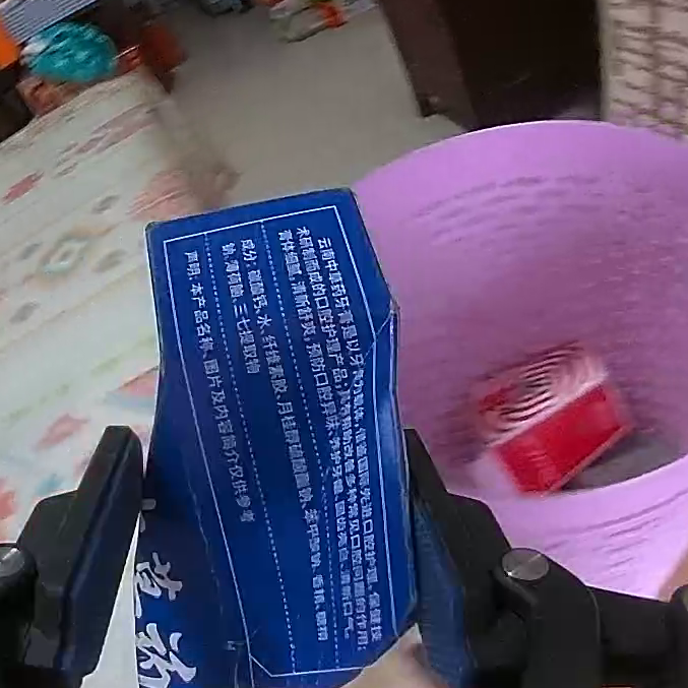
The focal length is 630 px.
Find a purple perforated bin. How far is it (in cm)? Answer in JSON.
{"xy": [519, 241], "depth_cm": 32.2}
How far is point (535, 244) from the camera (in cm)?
32.0
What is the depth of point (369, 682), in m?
0.153
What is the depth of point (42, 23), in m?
2.747
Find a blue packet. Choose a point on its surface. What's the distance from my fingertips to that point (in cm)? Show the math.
Where the fingertips would meet: pixel (262, 451), depth: about 12.9 cm
Blue packet: pixel (270, 566), depth: about 9.8 cm
Forward = object depth - fingertip depth = 9.8 - 12.9 = -3.1 cm
Right of the fingertips: about 0.1 cm
Down from the fingertips: about 1.2 cm
Distance = sqrt(forward^2 + right^2 + down^2) = sqrt((-3.1)^2 + 0.1^2 + 1.2^2) = 3.3 cm
